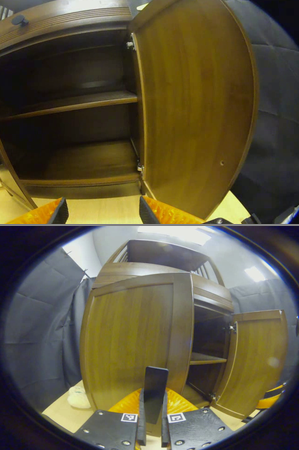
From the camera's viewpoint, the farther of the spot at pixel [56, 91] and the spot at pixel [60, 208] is the spot at pixel [56, 91].
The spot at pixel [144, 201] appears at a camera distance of 4.7 inches.
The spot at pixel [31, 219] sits 2.2 inches from the camera.
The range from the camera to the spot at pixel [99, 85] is 25.3 inches.
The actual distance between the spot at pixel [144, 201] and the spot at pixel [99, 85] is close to 24.2 inches.
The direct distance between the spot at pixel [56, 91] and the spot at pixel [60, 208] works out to 25.0 inches.
